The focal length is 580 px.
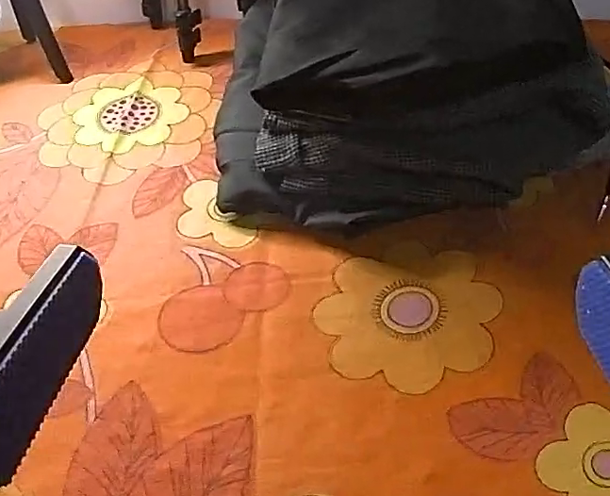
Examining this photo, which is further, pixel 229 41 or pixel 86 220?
pixel 229 41

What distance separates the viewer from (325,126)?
1.093 feet

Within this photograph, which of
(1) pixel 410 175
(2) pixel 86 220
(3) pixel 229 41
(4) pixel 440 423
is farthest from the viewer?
(3) pixel 229 41

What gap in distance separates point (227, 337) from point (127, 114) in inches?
8.93

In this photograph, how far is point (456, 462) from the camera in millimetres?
276

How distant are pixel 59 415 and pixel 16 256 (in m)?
0.119

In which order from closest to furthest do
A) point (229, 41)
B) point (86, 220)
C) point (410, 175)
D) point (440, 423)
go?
1. point (440, 423)
2. point (410, 175)
3. point (86, 220)
4. point (229, 41)

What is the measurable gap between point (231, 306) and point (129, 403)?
8.4 centimetres

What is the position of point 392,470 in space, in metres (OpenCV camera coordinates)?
(0.041, 0.114, 0.277)

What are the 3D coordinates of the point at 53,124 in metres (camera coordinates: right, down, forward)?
(-0.213, -0.095, 0.454)

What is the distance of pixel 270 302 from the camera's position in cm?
34.5

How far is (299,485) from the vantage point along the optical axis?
0.907 ft

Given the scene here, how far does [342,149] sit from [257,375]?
0.137m

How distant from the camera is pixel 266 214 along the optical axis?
1.271 feet

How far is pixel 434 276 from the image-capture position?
1.117ft

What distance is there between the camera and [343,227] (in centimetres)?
35.5

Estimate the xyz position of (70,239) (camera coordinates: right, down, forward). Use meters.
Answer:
(-0.158, 0.000, 0.375)

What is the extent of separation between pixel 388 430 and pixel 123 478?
13.7 cm

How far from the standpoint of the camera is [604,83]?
0.316m

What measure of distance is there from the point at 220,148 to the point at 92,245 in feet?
0.358

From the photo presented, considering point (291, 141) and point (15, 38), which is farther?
point (15, 38)

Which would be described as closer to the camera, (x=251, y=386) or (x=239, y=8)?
(x=251, y=386)

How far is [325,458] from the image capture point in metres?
0.284
